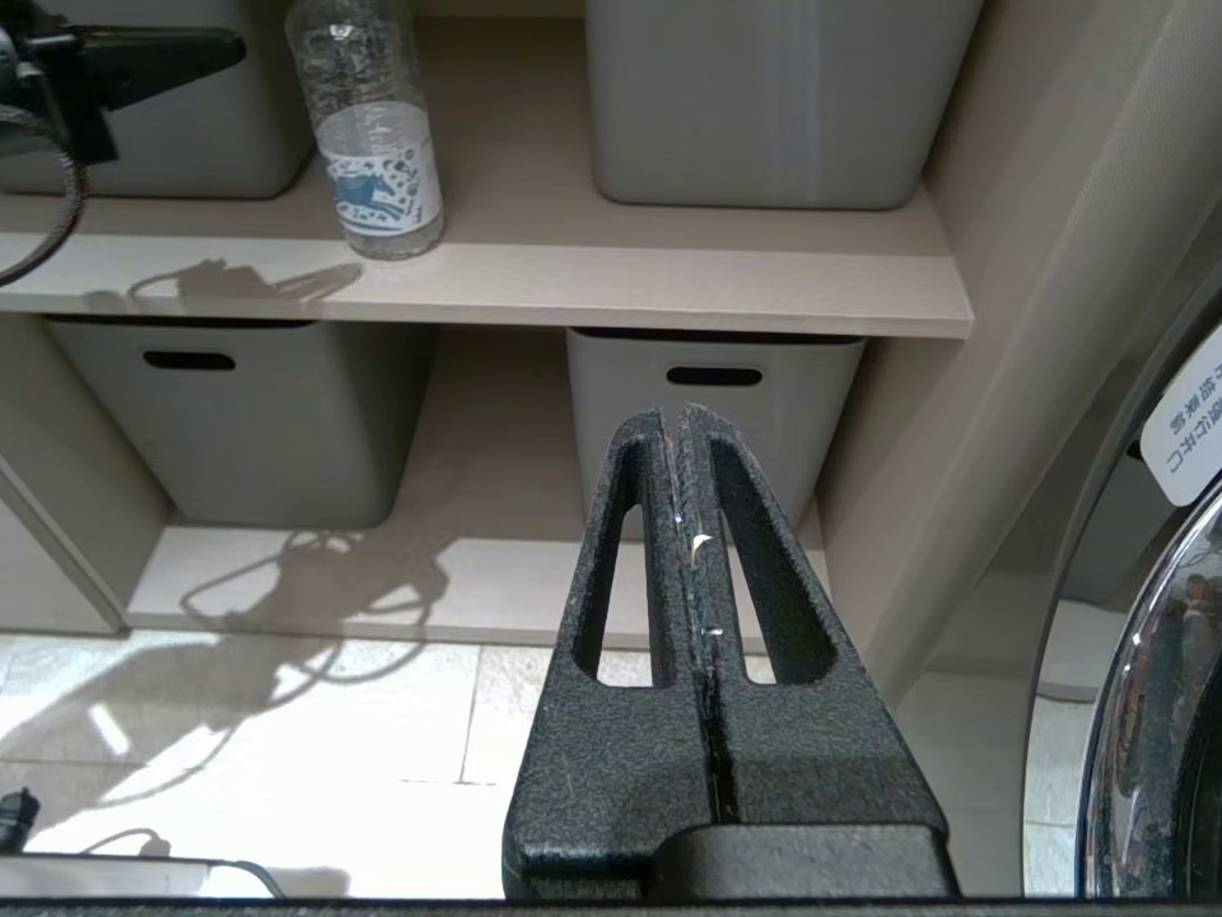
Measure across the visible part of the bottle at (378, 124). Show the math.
Physical span: about 7.0 cm
Endpoints: (314, 136), (428, 115)
Span in the image = sqrt((428 - 314)^2 + (136 - 115)^2) = 116 px
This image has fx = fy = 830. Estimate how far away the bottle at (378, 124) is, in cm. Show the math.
Depth = focal length * physical span / span in the image = 830 * 7.0 / 116 = 50.1 cm
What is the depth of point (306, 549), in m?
0.91
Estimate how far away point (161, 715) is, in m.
0.82
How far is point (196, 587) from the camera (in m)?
0.87
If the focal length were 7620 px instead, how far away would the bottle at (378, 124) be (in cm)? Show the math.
Depth = focal length * physical span / span in the image = 7620 * 7.0 / 116 = 459.8 cm
